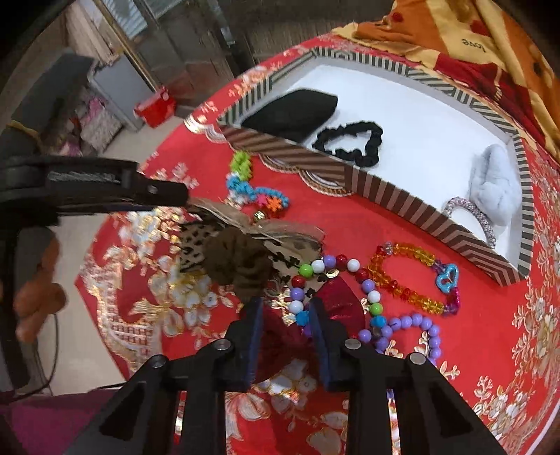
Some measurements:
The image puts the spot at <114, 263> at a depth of 21 centimetres.
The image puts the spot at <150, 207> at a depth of 13 centimetres.
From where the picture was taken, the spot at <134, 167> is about 8 centimetres away.
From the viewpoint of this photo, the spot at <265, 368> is 13 centimetres away.
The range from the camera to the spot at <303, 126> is 18 centimetres.
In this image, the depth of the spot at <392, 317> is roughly 14 centimetres.
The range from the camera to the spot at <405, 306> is 14 centimetres.
